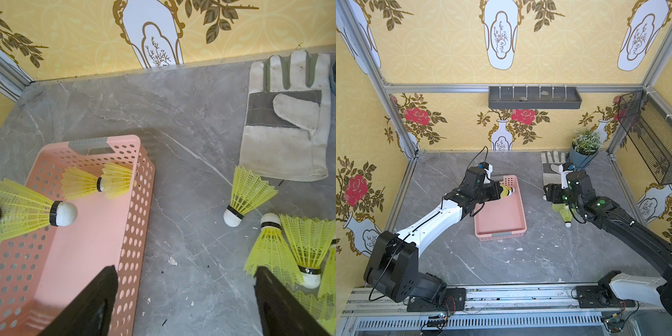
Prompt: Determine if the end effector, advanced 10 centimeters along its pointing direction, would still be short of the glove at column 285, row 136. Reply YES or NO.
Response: YES

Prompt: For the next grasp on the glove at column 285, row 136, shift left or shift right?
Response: Should be right.

